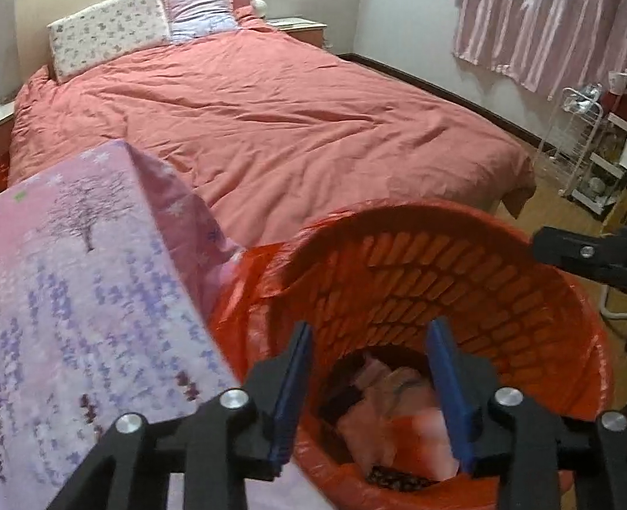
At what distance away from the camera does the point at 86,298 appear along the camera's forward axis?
8.72 inches

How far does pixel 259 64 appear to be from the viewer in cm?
133.9

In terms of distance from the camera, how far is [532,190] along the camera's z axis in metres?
1.056

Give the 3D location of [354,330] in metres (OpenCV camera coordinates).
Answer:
(0.044, 0.086, 0.401)

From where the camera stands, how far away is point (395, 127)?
93.8 cm

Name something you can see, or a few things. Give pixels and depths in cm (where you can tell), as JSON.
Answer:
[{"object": "pink-purple floral cloth", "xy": [51, 284]}, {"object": "dark patterned scrap", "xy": [398, 477], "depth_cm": 33.9}, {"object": "orange mesh wastebasket", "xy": [433, 272]}]

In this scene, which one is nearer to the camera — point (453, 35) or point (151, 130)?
point (151, 130)

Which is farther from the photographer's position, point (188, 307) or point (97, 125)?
point (97, 125)

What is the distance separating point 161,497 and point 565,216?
1.873 metres

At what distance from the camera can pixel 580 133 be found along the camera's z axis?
5.062ft

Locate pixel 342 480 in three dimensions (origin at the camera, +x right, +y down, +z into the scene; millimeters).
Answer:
(11, 118, 162)

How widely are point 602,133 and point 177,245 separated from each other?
192.8cm

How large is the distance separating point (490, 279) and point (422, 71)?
103.25 inches

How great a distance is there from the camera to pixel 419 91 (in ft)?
3.945

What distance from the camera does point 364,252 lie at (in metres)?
0.332

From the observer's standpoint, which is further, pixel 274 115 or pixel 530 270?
pixel 274 115

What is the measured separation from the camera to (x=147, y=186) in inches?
16.29

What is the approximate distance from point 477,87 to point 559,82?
67.0 centimetres
